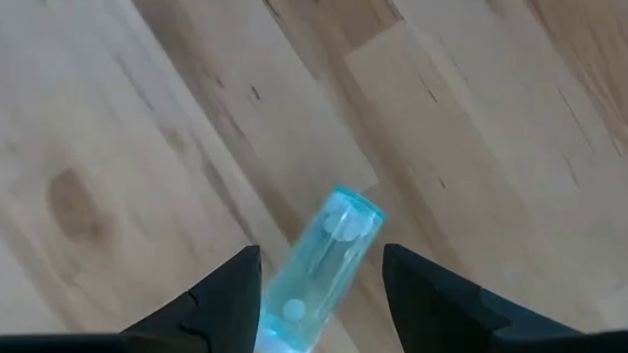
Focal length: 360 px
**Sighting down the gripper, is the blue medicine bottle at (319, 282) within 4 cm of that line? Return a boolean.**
True

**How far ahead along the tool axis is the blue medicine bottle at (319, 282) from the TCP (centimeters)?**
1.2 cm

